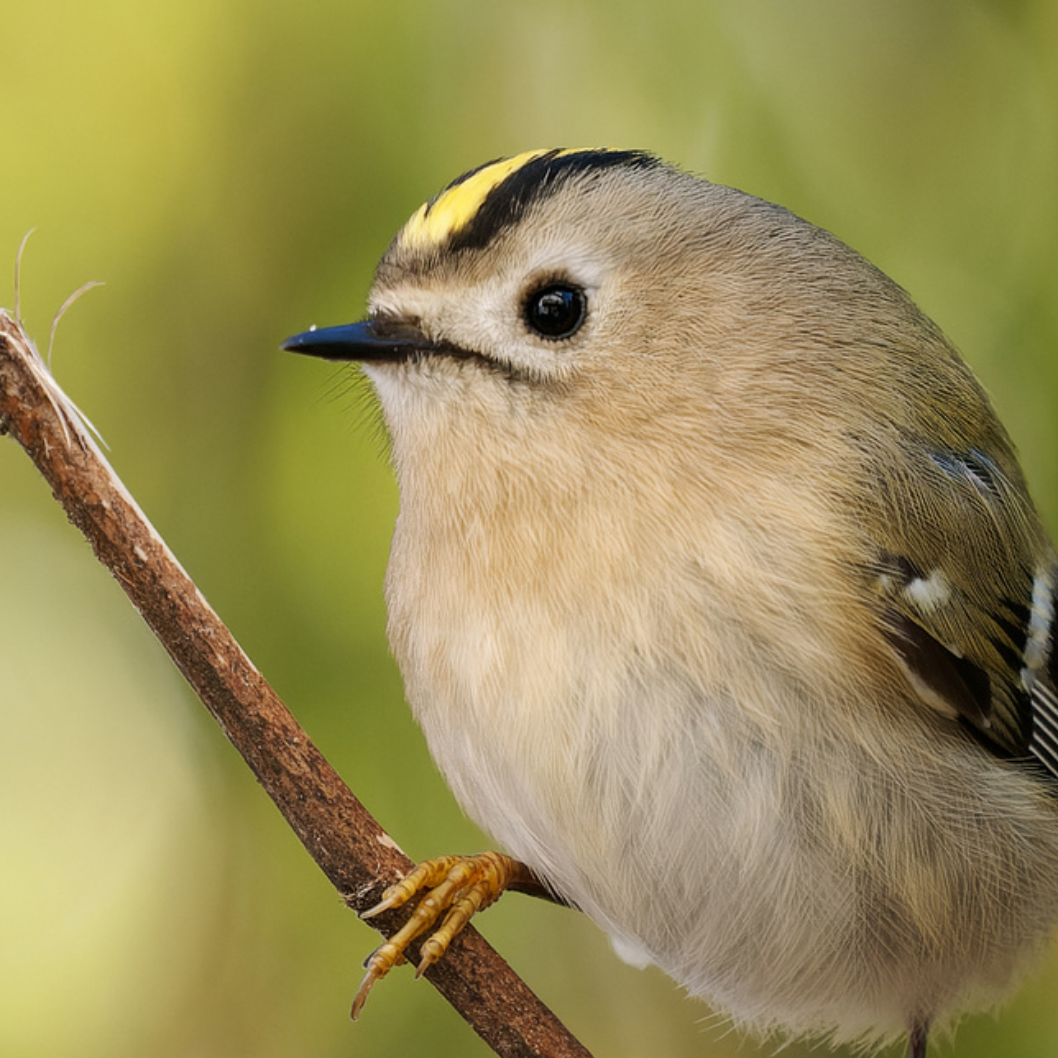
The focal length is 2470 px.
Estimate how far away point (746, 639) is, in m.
0.138
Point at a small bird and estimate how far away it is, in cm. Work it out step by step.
Position in the image: (754, 630)
Endpoints: (446, 193), (1009, 991)
Size in the image = √((1009 − 446)² + (991 − 193)²) = 977 px
True size ≈ 5.8 cm
Depth = focal length × true size ÷ size in the image = 2470 × 5.8 ÷ 977 = 14.7 cm
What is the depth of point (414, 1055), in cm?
19.2
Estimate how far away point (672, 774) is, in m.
0.138
